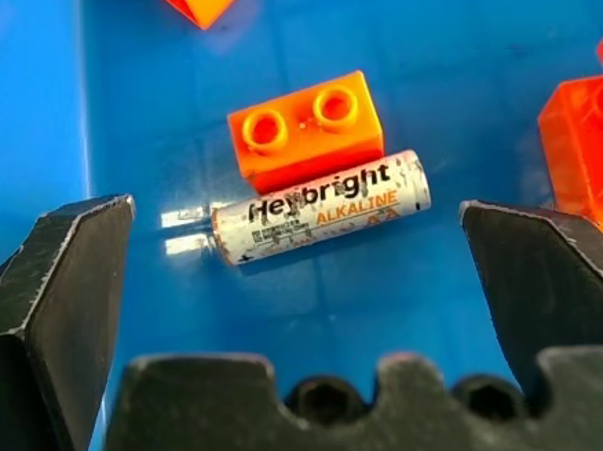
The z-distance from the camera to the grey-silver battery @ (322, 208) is 11.7 cm.
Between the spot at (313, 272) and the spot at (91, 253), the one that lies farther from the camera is the spot at (313, 272).
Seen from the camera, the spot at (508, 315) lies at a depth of 9.4 cm.
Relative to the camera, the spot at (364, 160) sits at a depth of 12.1 cm.
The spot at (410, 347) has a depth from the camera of 11.7 cm.
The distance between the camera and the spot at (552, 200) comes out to 12.2 cm.
